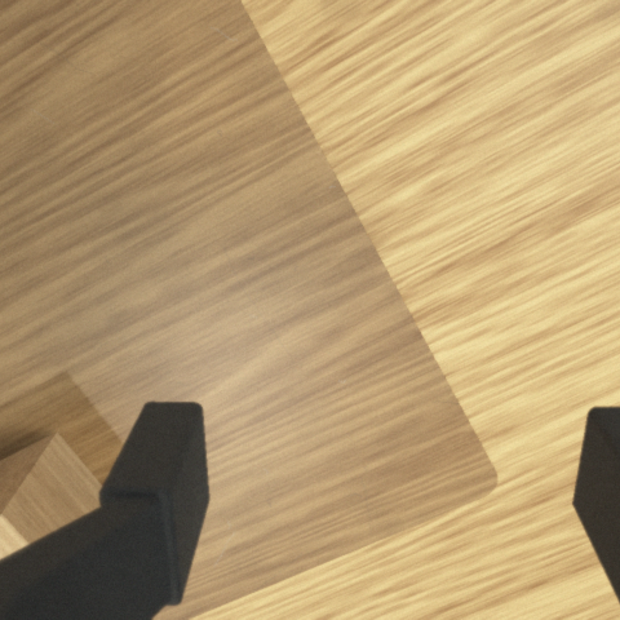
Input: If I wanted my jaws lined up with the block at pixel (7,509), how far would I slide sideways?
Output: Left: 12.2 cm.
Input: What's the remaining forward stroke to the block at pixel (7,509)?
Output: 8.4 cm.
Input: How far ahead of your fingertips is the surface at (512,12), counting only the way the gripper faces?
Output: 12.8 cm.
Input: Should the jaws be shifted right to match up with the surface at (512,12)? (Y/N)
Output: Y.
